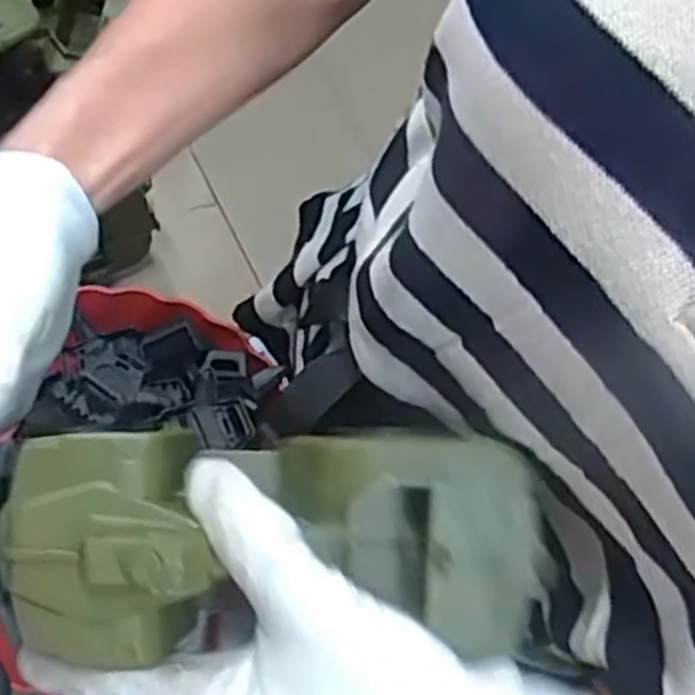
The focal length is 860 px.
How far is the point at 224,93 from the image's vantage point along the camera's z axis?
0.380 metres

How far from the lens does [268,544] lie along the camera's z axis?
0.260m

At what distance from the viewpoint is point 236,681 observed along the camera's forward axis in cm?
26.1

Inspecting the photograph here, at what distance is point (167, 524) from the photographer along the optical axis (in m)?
0.267

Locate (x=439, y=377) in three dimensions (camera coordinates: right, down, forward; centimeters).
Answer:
(3.0, 1.3, 31.8)

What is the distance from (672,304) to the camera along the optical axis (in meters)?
0.217

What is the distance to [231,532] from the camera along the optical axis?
26.1 centimetres

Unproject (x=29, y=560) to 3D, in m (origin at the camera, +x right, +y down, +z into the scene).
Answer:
(-0.104, 0.070, 0.264)

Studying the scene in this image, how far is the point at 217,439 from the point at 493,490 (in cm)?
25.3

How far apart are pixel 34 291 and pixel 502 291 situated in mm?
157

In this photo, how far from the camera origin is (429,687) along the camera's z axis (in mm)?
259

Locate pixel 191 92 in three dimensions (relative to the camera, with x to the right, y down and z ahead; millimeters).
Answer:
(-66, -101, 363)

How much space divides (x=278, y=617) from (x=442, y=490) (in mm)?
67

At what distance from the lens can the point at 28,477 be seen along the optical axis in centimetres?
26.6

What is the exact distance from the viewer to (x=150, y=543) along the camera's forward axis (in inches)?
10.10
